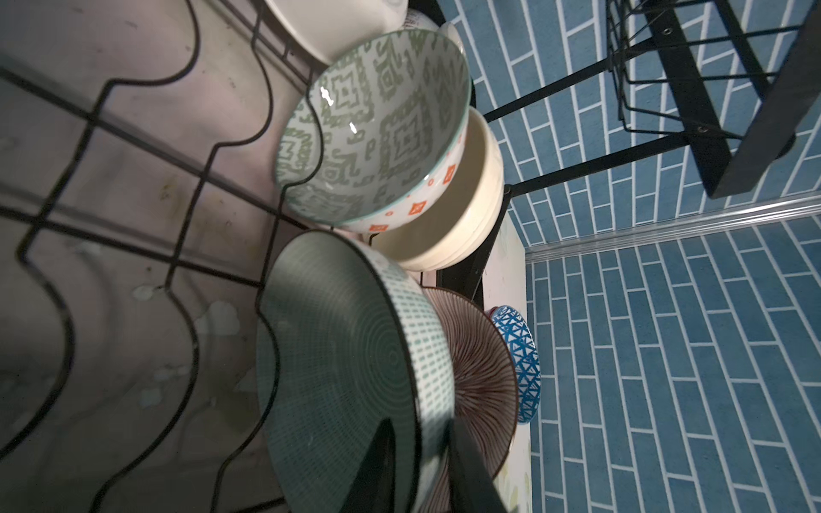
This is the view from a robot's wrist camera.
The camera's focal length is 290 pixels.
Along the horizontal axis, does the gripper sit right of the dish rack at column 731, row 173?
no
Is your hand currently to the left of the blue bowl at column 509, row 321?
yes
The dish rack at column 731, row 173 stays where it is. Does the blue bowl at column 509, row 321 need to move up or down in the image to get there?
up
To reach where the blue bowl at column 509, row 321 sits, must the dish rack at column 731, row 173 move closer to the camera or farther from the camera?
farther
